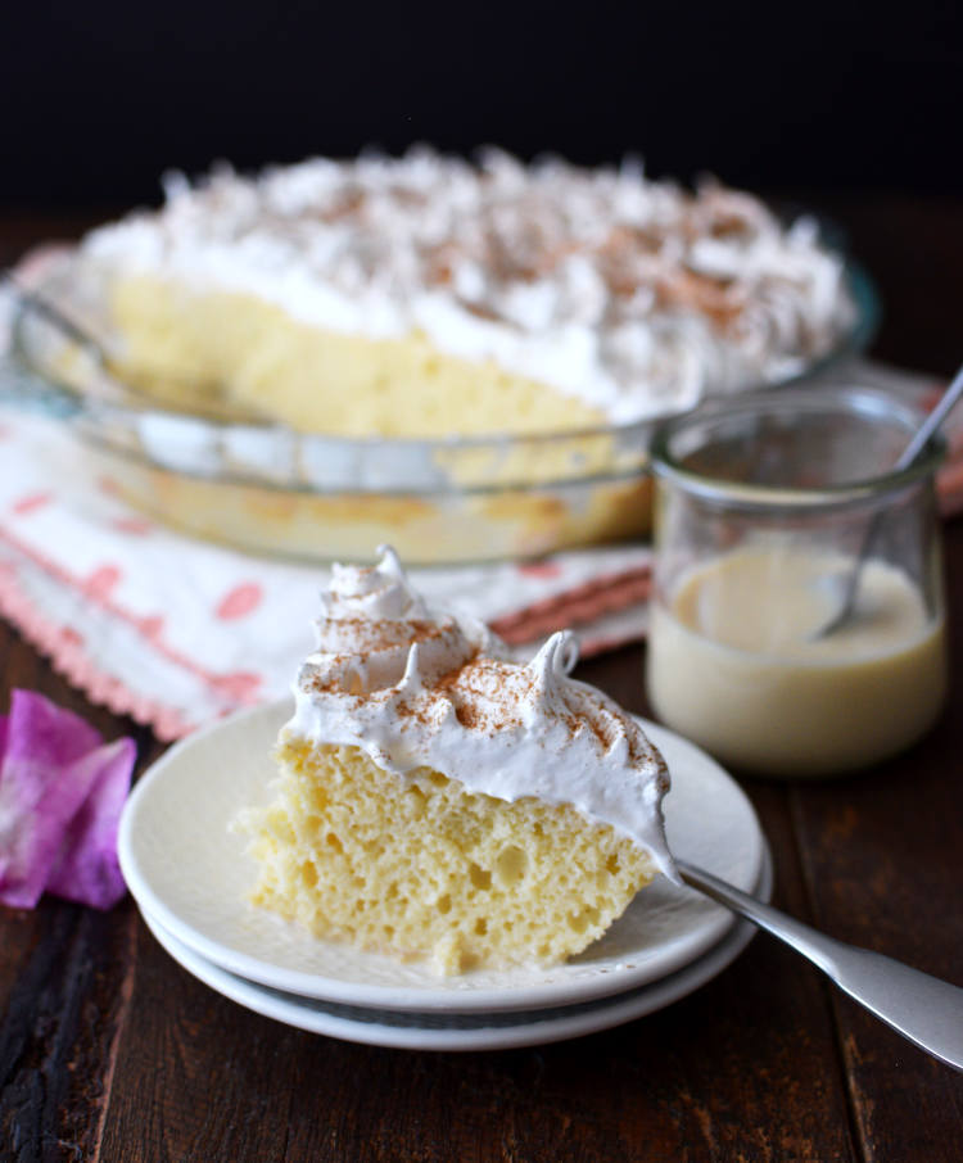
camera proximity the glass jar rim seen at 800,407 vs the stacked white plate seen at 381,987: stacked white plate
closer to viewer the glass jar vs the point at 406,510: glass jar
distance from camera to the point at 134,616 (centimetres): 65
nearer item, the point at 117,947 vs the whole cake seen at 461,297: point at 117,947
